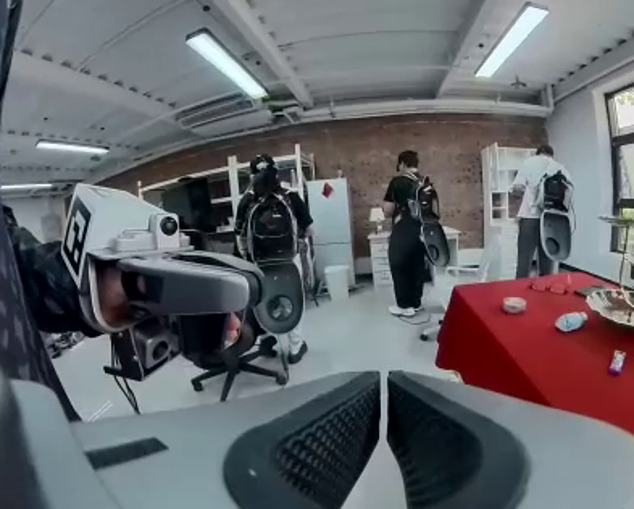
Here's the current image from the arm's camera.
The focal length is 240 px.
camera to the spot at [370, 343] distance pls
Answer in m. 1.99 meters
Estimate depth: the spot at [239, 173]. Answer in m. 3.80 meters
At what distance from the camera does the spot at [394, 76] appear? Answer in m. 2.77 meters
Say which is nearer to the lens: the spot at [452, 301] or the spot at [467, 63]. the spot at [452, 301]
how far apart the spot at [239, 173] and the spot at [370, 343]
Answer in m. 3.17 meters
Under 1.5 meters from the camera, the spot at [205, 81]? (yes/no) no
